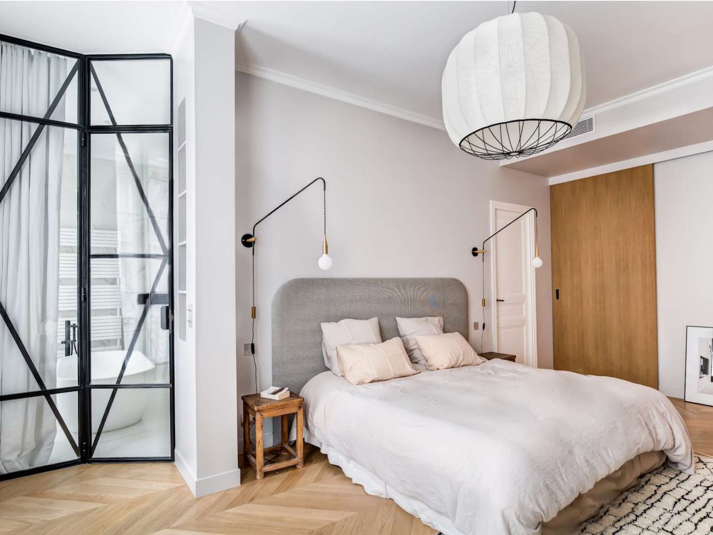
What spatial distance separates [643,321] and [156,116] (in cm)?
486

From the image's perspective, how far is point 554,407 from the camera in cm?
231

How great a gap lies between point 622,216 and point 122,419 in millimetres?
4999

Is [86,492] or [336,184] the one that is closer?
[86,492]

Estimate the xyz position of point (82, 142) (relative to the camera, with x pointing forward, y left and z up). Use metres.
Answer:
(3.03, 1.81, 0.83)

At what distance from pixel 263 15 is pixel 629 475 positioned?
334 centimetres

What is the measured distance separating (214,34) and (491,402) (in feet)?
8.69

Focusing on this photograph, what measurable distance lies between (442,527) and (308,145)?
8.82ft

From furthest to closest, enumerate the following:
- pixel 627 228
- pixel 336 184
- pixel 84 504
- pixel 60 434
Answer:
pixel 627 228, pixel 336 184, pixel 60 434, pixel 84 504

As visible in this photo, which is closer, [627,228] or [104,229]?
[104,229]

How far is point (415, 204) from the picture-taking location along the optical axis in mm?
4149

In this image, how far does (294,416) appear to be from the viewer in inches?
128

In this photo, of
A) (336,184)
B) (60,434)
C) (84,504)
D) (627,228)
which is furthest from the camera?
(627,228)

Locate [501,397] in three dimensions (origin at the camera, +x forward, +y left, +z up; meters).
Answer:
(2.55, -0.84, -0.74)

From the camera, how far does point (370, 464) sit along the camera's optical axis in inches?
96.1

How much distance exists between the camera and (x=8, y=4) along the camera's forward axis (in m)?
2.54

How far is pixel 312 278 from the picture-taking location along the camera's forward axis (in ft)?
11.3

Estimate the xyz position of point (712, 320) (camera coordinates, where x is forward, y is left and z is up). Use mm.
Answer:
(4120, -3350, -501)

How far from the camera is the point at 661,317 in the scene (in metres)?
4.48

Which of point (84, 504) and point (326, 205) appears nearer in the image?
point (84, 504)

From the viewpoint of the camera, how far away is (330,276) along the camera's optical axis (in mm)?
3537

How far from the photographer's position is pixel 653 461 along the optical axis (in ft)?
8.50

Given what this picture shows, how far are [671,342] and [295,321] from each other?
12.4ft
